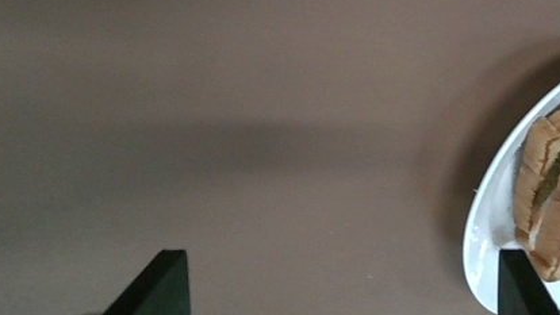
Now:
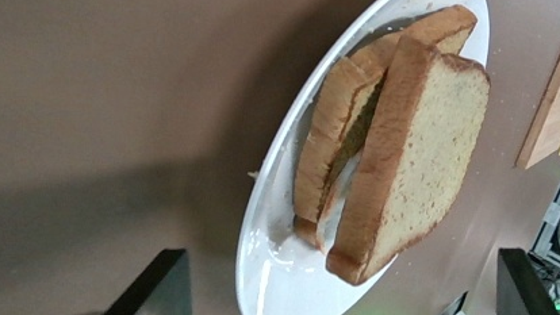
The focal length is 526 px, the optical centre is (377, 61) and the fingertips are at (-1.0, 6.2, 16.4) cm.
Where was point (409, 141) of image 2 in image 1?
out of view
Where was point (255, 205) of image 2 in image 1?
[476, 211]
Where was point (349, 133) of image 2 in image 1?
[549, 170]
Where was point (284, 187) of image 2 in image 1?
[506, 203]
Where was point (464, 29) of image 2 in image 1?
out of view
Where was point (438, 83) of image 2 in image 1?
out of view
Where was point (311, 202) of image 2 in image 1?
[524, 217]
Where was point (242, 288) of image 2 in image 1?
[468, 269]
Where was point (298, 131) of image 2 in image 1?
[514, 165]
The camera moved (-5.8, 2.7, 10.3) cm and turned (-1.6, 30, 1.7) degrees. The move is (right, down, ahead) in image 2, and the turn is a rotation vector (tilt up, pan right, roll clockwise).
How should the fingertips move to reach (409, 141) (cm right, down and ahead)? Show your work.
Match in image 1: out of view, so can't triangulate
Depth ≈ 23.6 cm
Right of the camera = (x − centre x) × depth ÷ focal length = (409 − 377) × 23.6 ÷ 526 = 1.4 cm
Down from the camera = (y − centre y) × depth ÷ focal length = (141 − 61) × 23.6 ÷ 526 = 3.6 cm
From the fingertips = (right, down, depth) − fingertips = (1.4, 3.6, 23.6) − (-1.0, 6.2, 16.4) = (2.4, -2.6, 7.2) cm
Between the fingers? no
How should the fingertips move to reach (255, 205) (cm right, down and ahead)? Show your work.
Match in image 1: (476, 211)
Lens distortion: small
With the camera's turn undone = (476, 211) rotated by (1.6, -30, -1.7) degrees = (197, 202)
Disparity in x = 197 − 255 = -58 px
Pixels from centre = 197 − 377 = -180 px
Depth = (focal length × move right − pixels from centre × move ahead) ÷ disparity = (526 × (-5.8) − (-180) × 10.3) ÷ (-58) = (-3050.8 − (-1854)) ÷ (-58) = -1196.8 ÷ (-58) = 20.6 cm
Right of the camera = (x − centre x) × depth ÷ focal length = (255 − 377) × 20.6 ÷ 526 = -4.8 cm
Down from the camera = (y − centre y) × depth ÷ focal length = (205 − 61) × 20.6 ÷ 526 = 5.6 cm
From the fingertips = (right, down, depth) − fingertips = (-4.8, 5.6, 20.6) − (-1.0, 6.2, 16.4) = (-3.8, -0.6, 4.2) cm
Between the fingers? no
